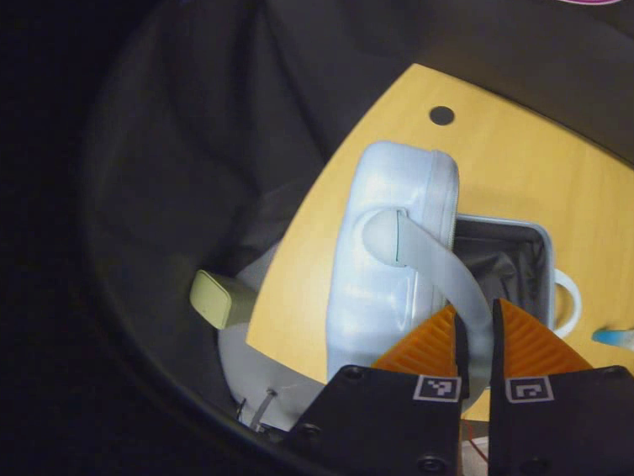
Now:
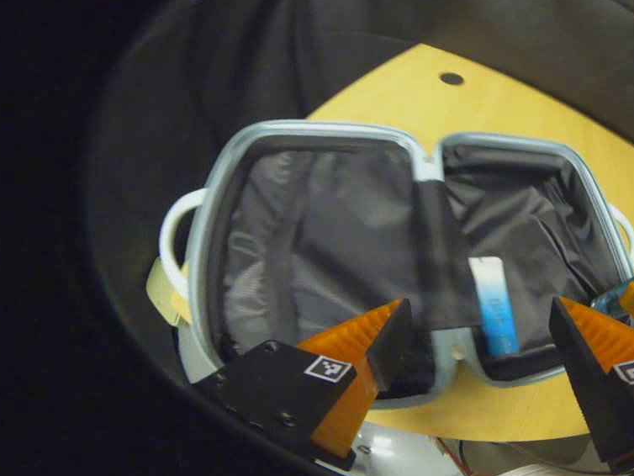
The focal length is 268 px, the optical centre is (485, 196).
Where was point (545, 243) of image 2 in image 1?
[507, 292]
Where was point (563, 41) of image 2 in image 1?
[560, 70]
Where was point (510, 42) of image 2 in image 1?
[504, 68]
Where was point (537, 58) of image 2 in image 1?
[533, 85]
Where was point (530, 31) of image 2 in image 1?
[524, 59]
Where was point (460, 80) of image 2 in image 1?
[451, 116]
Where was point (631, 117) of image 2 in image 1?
[630, 143]
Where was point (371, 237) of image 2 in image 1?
hidden
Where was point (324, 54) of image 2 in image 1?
[320, 72]
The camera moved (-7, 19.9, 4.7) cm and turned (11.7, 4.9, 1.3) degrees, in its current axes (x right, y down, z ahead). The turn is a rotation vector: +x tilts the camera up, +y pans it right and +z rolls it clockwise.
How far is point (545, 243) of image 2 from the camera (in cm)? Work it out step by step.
In image 1: (507, 292)
Lens distortion: too large to triangulate
Depth by eye ≈ 33.7 cm
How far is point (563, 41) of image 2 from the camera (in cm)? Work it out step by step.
In image 1: (560, 70)
Lens distortion: too large to triangulate
Depth by eye ≈ 47.8 cm
